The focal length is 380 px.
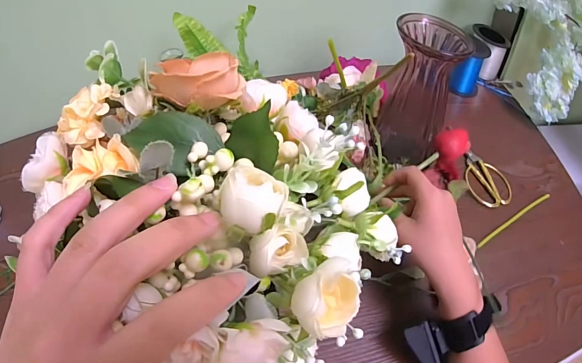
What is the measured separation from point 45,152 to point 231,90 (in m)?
0.11

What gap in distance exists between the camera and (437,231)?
33.4 cm

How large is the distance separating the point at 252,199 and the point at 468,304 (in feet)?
0.90

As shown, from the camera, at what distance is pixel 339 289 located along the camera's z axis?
0.485 ft

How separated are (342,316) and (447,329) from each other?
247 mm

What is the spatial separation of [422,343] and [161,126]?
315 mm

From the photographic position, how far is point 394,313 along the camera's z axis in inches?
16.21

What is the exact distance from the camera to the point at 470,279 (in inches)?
12.86

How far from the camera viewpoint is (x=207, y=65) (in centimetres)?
20.1

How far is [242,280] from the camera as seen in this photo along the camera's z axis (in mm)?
151

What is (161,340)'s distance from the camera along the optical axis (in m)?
0.12

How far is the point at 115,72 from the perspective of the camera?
0.20 meters

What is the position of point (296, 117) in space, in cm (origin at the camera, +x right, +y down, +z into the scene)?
(0.4, -4.0, 23.6)

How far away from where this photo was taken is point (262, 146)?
192 millimetres

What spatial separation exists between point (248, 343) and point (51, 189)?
0.445 ft

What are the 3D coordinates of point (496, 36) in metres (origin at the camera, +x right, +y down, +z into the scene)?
(0.436, -0.307, 0.656)

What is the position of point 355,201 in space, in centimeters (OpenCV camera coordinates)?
(3.6, 1.1, 20.9)

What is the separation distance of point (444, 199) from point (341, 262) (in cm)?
24.1
